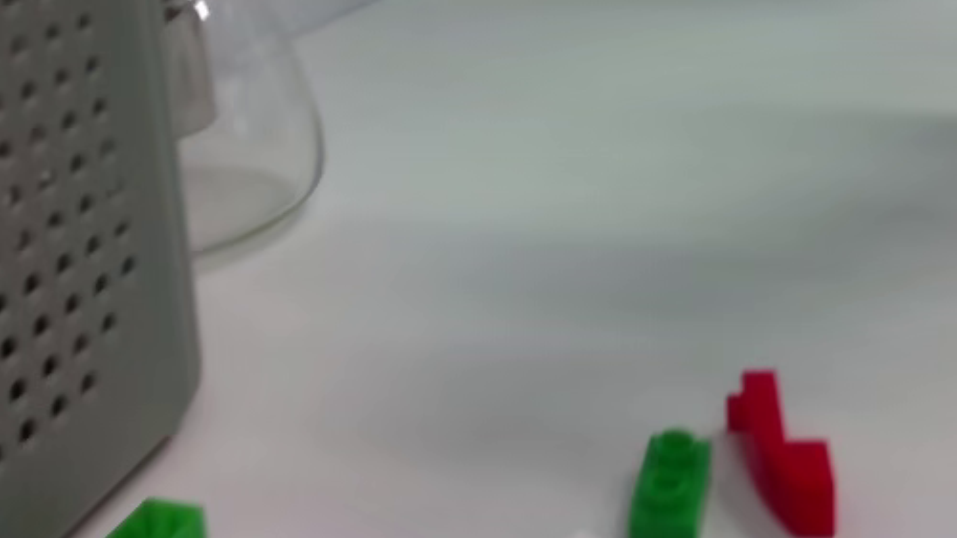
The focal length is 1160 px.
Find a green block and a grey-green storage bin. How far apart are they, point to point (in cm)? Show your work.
Green block: at (674, 479), depth ≈ 27.6 cm
Grey-green storage bin: at (79, 364), depth ≈ 27.4 cm
Offset across the image ≈ 14.2 cm
Depth offset = 27.6 − 27.4 = 0.2 cm
Straight-line distance = √(offset across the image² + depth offset²) = √(14.2² + 0.2²) = 14.2 cm
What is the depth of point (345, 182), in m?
0.504
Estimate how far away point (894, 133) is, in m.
0.517
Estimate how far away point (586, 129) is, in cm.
55.1
